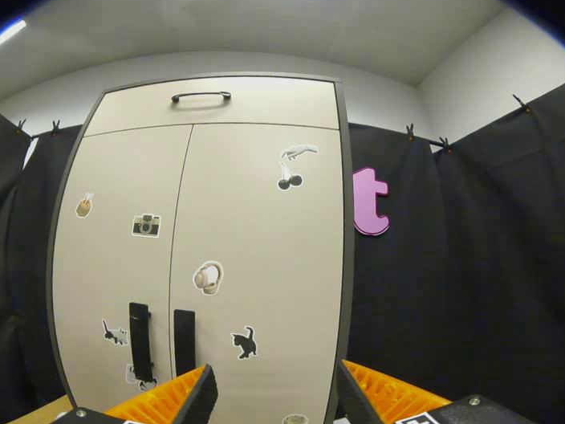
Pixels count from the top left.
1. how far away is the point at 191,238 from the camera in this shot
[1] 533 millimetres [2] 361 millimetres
2
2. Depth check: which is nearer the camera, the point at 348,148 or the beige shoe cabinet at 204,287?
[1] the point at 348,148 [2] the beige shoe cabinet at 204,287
2
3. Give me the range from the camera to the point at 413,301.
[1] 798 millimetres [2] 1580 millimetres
1
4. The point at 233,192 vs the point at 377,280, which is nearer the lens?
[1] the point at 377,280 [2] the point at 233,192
2
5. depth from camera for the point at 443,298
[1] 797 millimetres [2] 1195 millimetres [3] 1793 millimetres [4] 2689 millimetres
1
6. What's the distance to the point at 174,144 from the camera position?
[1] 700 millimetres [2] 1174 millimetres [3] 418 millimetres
3
